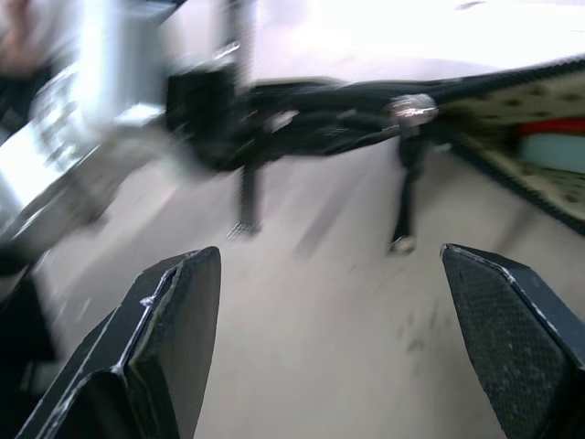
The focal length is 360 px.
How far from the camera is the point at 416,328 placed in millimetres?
155

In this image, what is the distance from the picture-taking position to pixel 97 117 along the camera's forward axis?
0.133 m

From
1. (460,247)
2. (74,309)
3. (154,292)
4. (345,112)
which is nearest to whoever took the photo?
(154,292)

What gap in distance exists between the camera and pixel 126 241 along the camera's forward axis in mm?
312

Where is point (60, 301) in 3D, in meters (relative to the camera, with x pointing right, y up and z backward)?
(-0.208, -0.075, -0.327)

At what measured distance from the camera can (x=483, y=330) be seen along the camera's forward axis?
0.080 meters

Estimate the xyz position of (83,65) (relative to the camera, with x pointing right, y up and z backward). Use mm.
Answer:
(-72, 54, -126)

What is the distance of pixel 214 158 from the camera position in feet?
0.493

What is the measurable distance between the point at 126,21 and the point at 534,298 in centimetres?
14.8

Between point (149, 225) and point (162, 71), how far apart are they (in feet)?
0.640

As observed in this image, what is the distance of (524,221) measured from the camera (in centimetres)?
15.0

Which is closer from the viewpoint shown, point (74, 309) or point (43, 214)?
point (43, 214)

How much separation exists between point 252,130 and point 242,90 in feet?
0.057

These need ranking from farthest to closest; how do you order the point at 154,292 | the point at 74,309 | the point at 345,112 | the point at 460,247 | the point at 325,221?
the point at 74,309 → the point at 325,221 → the point at 345,112 → the point at 460,247 → the point at 154,292

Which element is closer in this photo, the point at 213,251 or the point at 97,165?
the point at 213,251

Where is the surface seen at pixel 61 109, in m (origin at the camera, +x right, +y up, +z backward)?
(-0.098, 0.048, -0.156)

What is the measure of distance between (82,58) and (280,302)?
144 millimetres

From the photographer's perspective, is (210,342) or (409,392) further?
(409,392)

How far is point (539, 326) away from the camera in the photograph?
6.2cm

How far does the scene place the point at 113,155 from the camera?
0.168 meters

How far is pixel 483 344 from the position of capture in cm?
8.0

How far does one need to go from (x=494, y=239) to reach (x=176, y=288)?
13.7 cm

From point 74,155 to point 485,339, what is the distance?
0.609 feet
